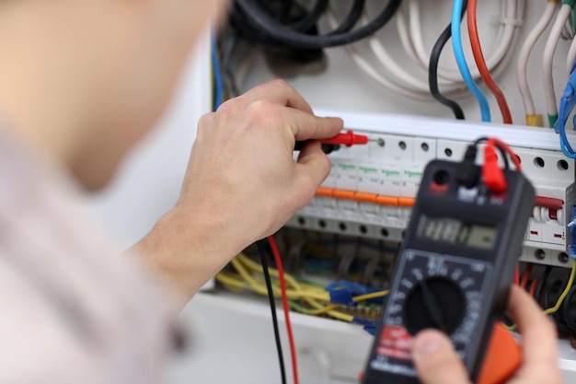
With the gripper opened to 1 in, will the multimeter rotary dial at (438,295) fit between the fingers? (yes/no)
No.

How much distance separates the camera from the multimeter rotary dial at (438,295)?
79.0 cm.

